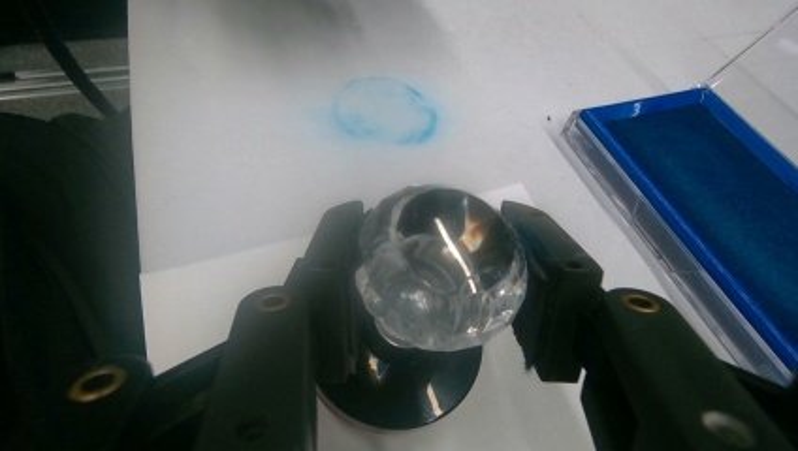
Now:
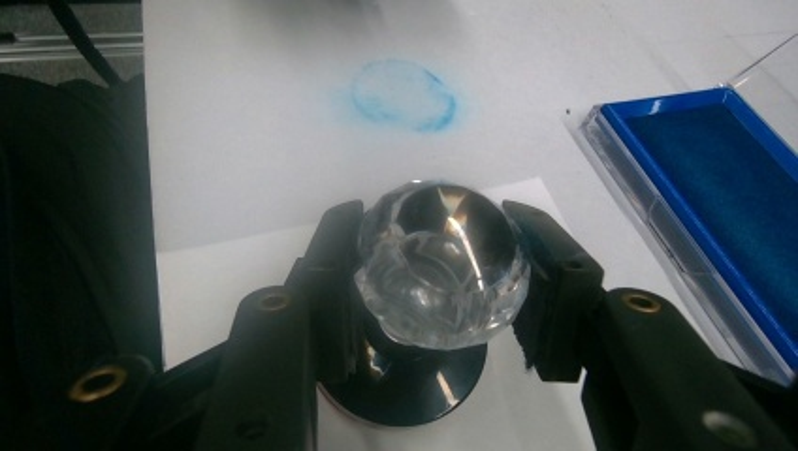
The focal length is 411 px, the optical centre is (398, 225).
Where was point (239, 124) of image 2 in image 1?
[224, 147]
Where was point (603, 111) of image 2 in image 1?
[582, 117]
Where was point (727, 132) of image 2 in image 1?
[707, 131]
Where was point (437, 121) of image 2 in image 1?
[419, 134]
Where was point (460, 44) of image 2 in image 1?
[440, 58]
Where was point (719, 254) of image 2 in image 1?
[705, 251]
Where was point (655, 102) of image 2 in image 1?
[635, 105]
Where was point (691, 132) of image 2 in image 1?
[671, 132]
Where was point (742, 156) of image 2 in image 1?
[723, 154]
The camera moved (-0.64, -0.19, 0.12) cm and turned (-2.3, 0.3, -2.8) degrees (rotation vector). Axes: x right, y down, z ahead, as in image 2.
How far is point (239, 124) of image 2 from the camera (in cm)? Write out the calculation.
In image 1: (224, 147)
Lens distortion: small
Without the rotation = (224, 147) rotated by (2.3, -0.3, 2.8) degrees = (224, 121)
Disparity in x = 224 - 239 = -15 px
Pixels from centre = 224 - 398 = -174 px
Depth = (focal length * move right - pixels from centre * move ahead) / disparity = (411 * (-0.64) - (-174) * 0.12) / (-15) = (-263.04 - (-20.88)) / (-15) = -242.16 / (-15) = 16.1 cm
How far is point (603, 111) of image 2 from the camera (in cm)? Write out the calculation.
In image 1: (582, 117)
Lens distortion: small
Without the rotation = (582, 117) rotated by (2.3, -0.3, 2.8) degrees = (587, 109)
Disparity in x = 587 - 603 = -16 px
Pixels from centre = 587 - 398 = 189 px
Depth = (focal length * move right - pixels from centre * move ahead) / disparity = (411 * (-0.64) - 189 * 0.12) / (-16) = (-263.04 - 22.68) / (-16) = -285.72 / (-16) = 17.9 cm
